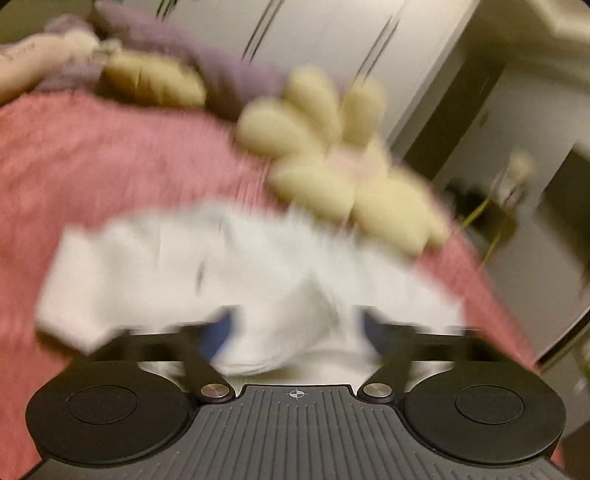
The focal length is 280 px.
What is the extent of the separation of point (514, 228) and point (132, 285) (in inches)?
98.29

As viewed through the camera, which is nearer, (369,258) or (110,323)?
(110,323)

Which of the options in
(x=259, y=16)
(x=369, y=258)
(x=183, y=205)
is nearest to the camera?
(x=183, y=205)

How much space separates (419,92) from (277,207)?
206.2 cm

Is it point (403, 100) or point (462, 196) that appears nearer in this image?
point (403, 100)

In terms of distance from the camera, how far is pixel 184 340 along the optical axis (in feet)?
0.281

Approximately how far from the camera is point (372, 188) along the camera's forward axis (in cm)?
54.0

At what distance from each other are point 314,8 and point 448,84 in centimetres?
269.5

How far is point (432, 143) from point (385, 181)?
10.585 ft

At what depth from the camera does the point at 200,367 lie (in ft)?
0.233

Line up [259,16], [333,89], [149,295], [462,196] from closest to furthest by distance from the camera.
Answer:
[149,295], [333,89], [259,16], [462,196]

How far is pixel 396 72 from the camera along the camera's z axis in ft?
5.621

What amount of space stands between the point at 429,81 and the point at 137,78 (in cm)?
211.9

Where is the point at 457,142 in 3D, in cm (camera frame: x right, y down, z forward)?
(193.3, -121.3, 273.2)

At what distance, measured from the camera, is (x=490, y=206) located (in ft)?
6.540

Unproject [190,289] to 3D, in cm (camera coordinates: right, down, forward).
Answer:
(-9.7, 4.1, 23.7)

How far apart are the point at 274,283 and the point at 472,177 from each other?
2.894 meters

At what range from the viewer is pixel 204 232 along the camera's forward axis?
0.298m

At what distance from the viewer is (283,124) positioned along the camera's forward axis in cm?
53.3

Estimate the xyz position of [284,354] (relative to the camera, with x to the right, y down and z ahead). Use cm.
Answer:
(-0.9, 9.0, 21.2)

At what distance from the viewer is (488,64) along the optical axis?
2320 millimetres

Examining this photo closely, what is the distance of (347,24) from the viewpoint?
1503mm

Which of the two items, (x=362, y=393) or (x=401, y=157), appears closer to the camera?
(x=362, y=393)
